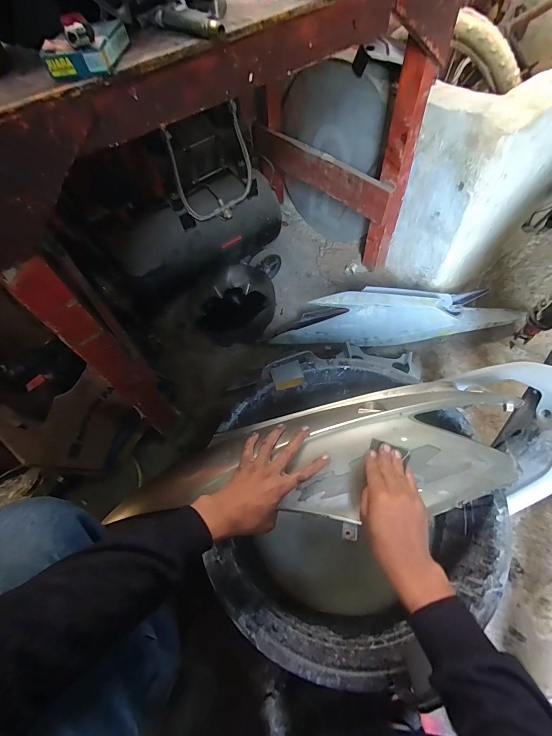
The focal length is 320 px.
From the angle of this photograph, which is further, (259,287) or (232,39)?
(259,287)

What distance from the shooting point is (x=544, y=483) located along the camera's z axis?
21.80 inches

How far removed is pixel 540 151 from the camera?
70.6 centimetres

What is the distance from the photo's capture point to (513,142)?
0.601 meters

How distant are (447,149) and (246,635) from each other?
95.0 cm

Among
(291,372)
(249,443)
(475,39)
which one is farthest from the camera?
(475,39)

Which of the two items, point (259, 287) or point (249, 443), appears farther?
point (259, 287)

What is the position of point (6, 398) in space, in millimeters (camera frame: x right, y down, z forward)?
(-530, 61, 629)

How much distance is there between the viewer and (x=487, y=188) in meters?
0.670

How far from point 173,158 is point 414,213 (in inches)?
23.57

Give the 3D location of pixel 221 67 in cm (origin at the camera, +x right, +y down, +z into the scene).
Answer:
(-6.0, -33.0, 35.1)

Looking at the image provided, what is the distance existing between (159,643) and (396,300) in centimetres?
83.6

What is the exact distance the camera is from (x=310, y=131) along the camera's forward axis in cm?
92.5

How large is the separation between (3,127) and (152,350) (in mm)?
705

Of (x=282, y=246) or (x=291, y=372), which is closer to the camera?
(x=291, y=372)

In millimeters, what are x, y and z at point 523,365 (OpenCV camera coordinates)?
(471, -5, 610)

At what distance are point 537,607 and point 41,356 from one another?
1.172 metres

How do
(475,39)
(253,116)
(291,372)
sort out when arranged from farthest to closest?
(253,116) → (475,39) → (291,372)

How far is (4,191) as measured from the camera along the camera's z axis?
29.4 cm

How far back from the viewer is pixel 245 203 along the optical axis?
85.6 cm

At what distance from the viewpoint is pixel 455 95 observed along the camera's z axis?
2.150 ft

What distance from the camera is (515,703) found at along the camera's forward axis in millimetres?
255

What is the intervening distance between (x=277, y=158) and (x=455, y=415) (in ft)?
3.203
